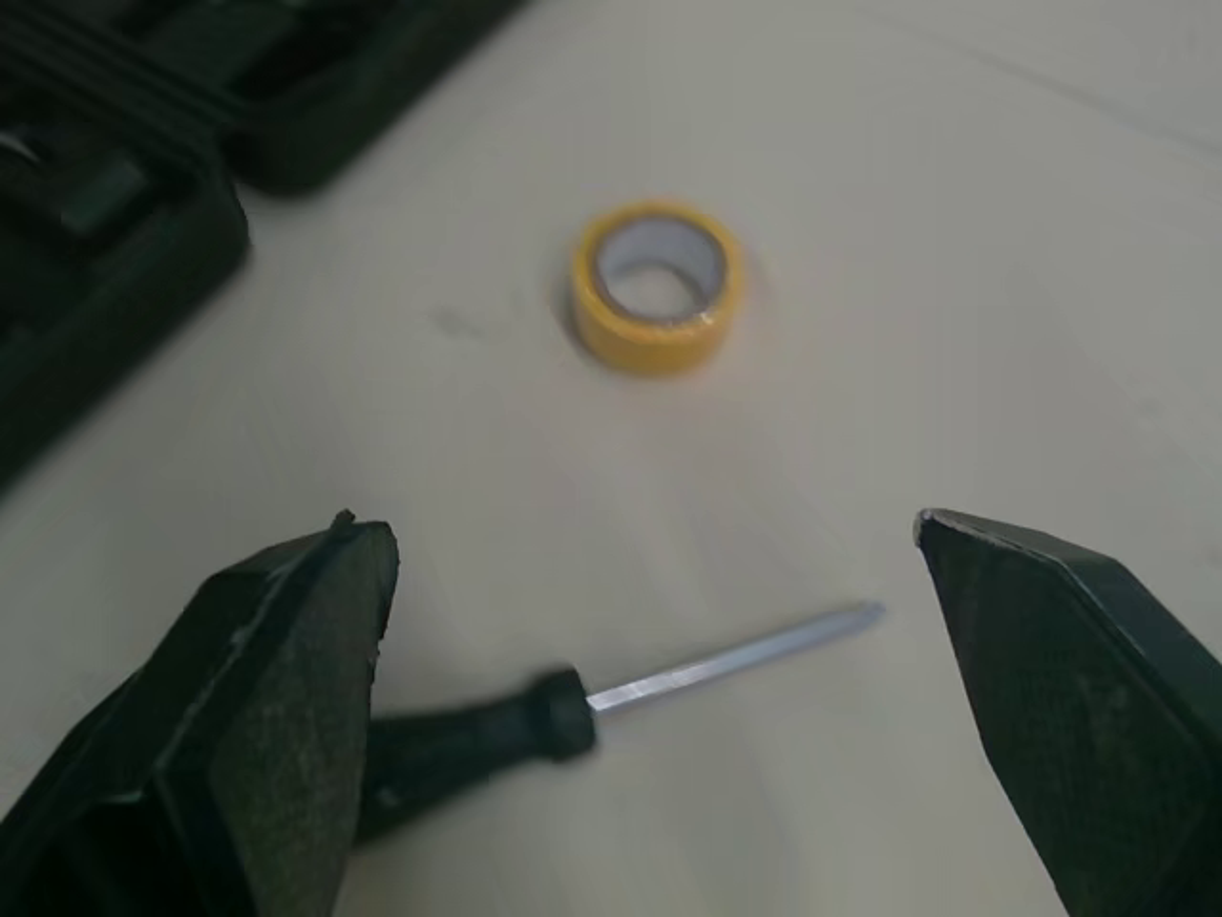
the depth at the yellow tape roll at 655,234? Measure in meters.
Approx. 0.206 meters
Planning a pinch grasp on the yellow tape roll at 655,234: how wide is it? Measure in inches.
Approx. 1.7 inches
